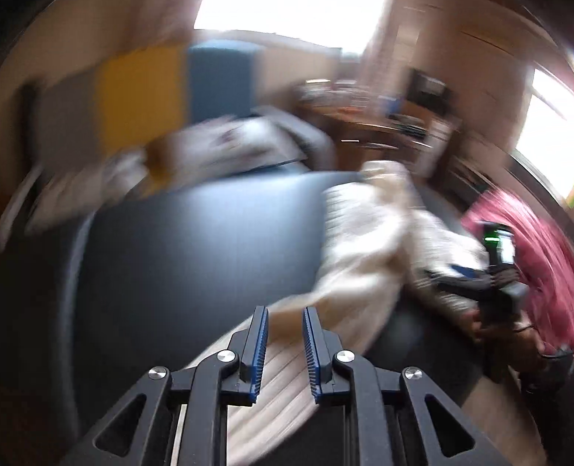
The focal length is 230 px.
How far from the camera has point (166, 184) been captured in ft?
2.270

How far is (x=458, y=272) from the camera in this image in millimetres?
277

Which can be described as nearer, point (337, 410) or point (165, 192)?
point (337, 410)

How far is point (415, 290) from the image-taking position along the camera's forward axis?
28.5cm

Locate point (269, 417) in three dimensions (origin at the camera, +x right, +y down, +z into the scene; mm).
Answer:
(-16, 162, 150)

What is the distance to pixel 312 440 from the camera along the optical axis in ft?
0.453

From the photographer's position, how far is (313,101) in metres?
1.189

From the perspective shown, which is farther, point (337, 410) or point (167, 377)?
point (337, 410)

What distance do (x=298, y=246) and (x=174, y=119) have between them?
84.7 cm

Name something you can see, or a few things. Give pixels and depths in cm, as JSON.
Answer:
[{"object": "sweater", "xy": [363, 234], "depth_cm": 31.3}, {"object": "table", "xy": [198, 253], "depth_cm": 28.5}]

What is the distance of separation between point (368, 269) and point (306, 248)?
0.323 ft

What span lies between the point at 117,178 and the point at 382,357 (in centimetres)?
82.5

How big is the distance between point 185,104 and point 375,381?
3.449 ft

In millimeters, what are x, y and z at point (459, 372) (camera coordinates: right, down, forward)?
(240, 186, 197)

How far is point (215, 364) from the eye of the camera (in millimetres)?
69

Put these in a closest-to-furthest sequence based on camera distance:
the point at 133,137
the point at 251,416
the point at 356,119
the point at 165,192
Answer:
1. the point at 251,416
2. the point at 165,192
3. the point at 133,137
4. the point at 356,119

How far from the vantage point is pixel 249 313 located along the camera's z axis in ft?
0.769

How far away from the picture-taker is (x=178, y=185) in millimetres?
703
